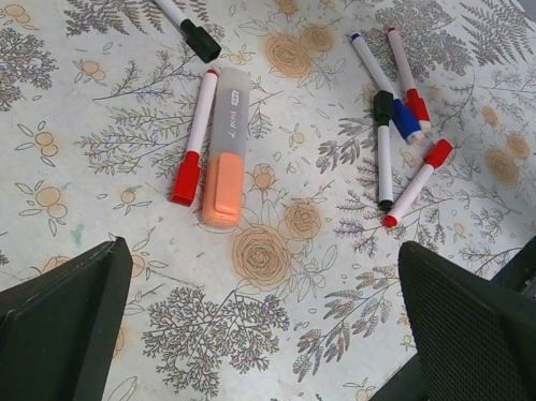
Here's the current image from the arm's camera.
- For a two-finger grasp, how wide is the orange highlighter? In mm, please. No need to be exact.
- 23 mm.
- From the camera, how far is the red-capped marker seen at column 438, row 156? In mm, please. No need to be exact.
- 376 mm.
